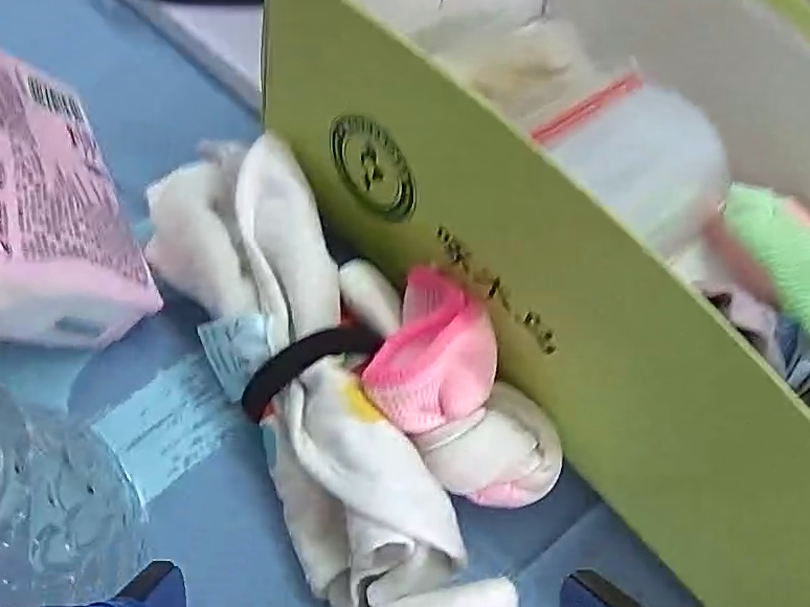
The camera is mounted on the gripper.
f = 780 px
If the image were flipped left-to-right, on which side of the pink sock at (439, 354) would the pink tissue pack at (9, 207) be, right or left? -> Right
Which of the pink sock at (439, 354) or the pink tissue pack at (9, 207) does not have the other one to its left, from the camera's view? -> The pink tissue pack
Which of the pink tissue pack at (9, 207) or the pink sock at (439, 354) sits with a smaller gap to the image's lower border? -> The pink sock
Hooking the green box at (585, 291) and towing it rightward across the picture would take it which way, away from the centre or toward the centre? -> Away from the centre
